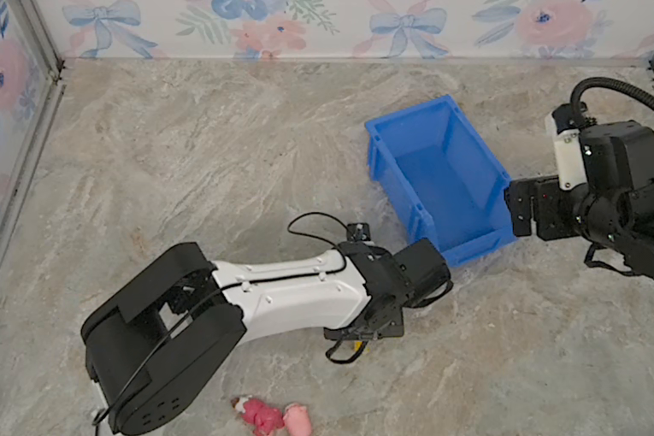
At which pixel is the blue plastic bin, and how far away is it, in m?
(428, 162), 1.075 m
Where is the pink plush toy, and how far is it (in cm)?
(263, 420), 79.3 cm
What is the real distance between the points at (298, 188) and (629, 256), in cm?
58.1
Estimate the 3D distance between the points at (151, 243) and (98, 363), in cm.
50.6
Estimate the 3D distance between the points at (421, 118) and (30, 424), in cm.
70.0
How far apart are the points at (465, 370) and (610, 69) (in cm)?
66.4
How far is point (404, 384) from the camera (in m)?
0.86
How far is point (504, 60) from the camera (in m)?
1.26
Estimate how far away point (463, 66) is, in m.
1.23
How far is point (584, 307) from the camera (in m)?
0.92
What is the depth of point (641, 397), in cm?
84.5
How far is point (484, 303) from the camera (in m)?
0.93
